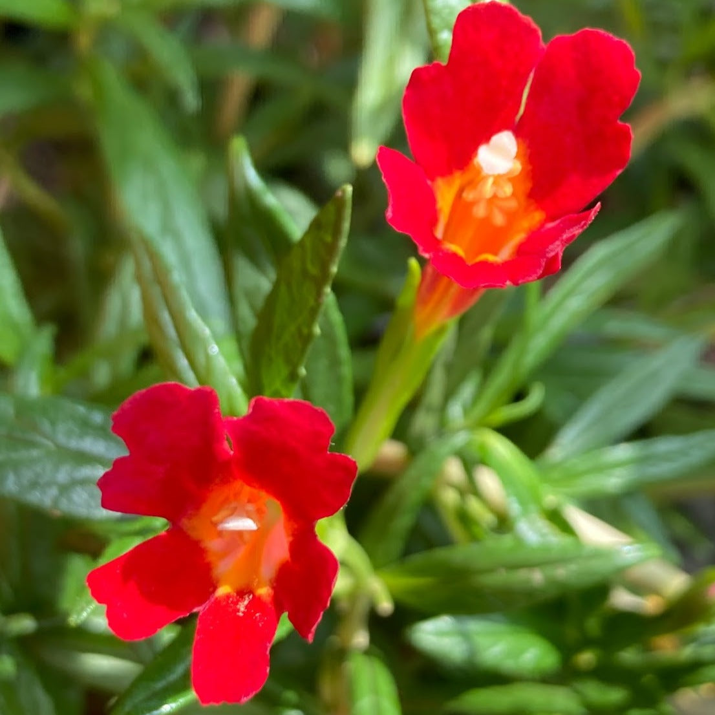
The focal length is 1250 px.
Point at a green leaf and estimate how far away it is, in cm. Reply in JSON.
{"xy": [505, 573], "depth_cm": 12.8}
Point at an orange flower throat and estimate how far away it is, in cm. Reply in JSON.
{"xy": [487, 203], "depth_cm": 11.5}
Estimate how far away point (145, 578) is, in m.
0.106
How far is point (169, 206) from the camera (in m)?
0.166
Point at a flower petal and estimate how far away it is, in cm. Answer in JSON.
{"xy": [578, 119], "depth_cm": 11.1}
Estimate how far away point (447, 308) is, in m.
0.116
